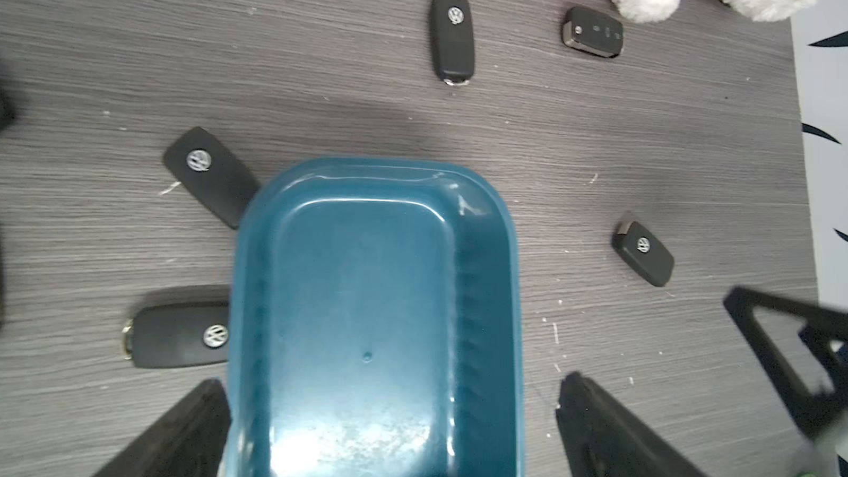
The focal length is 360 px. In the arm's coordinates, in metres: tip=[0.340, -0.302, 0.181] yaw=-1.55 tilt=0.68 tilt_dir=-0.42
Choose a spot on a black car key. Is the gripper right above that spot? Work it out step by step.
Black car key: pixel (452, 45)
Where the gripper would land: (314, 309)
Offset right in the image: about 0.104 m
Offset up in the image: about 0.191 m
Image right, in the arm's axes = (cos(yaw), sin(yaw)) = (cos(-1.55), sin(-1.55)) = (0.021, -1.000)
Image up, in the arm's axes = (-sin(yaw), cos(yaw)) = (1.000, 0.021)
Move = offset right * image right + offset up * image up = 0.104 * (0.021, -1.000) + 0.191 * (1.000, 0.021) = (0.193, -0.100) m
Goal = tip + move = (0.340, -0.302) + (0.193, -0.100) = (0.533, -0.402) m
Distance to move = sqrt(0.193^2 + (-0.100)^2) = 0.217 m
Lined up (within 0.02 m)? 0.217 >= 0.02, so no
